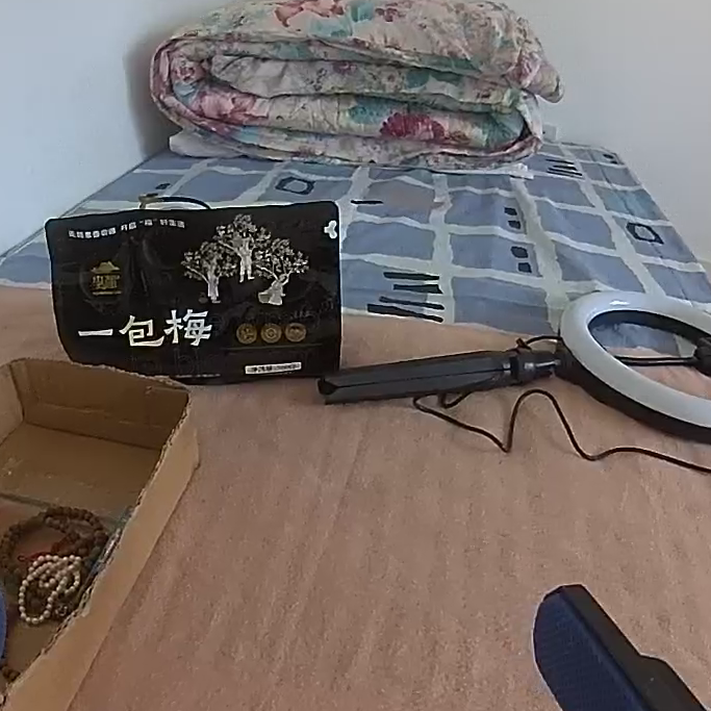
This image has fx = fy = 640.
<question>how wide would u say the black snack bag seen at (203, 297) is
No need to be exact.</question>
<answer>144 mm</answer>
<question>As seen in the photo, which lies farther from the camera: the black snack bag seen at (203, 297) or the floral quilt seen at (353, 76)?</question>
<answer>the floral quilt</answer>
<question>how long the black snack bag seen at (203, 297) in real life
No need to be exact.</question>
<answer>234 mm</answer>
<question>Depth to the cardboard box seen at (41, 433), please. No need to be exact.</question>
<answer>484 mm</answer>
